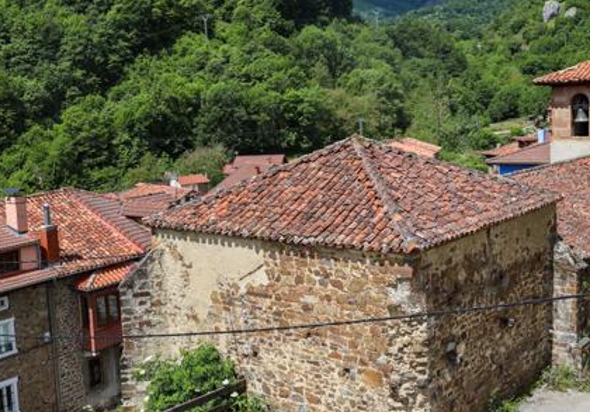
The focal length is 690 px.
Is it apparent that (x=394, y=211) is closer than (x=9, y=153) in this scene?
Yes

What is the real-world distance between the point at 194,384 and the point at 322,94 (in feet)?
184

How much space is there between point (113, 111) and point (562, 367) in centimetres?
4906

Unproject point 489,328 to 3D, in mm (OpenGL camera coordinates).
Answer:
(3230, -2030, -12033)

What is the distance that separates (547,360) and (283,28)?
2725 inches

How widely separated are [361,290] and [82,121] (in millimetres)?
47655

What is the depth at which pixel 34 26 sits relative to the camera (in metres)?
60.6

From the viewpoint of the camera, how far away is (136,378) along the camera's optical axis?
13.0 m

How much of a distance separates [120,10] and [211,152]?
18.8 meters

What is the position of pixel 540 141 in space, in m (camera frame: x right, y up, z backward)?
(15.50, 4.15, -45.43)

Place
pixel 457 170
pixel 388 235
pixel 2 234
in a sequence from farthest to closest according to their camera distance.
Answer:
1. pixel 2 234
2. pixel 457 170
3. pixel 388 235

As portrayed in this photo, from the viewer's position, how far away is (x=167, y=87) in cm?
5925

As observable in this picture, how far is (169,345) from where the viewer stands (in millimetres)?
12903

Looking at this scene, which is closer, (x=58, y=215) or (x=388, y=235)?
(x=388, y=235)

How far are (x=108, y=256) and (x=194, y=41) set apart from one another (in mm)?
48164

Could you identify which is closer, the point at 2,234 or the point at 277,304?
the point at 277,304

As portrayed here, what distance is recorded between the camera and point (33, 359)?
22.2 meters

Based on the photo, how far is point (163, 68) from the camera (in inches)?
2544

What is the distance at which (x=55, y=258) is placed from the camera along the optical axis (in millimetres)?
23008

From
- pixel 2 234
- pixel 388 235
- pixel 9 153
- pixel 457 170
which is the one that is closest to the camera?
pixel 388 235

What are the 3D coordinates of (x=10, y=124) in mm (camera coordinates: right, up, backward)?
(-23058, 6586, -54418)

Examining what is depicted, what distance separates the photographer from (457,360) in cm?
1106

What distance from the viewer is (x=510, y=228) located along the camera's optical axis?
12490mm
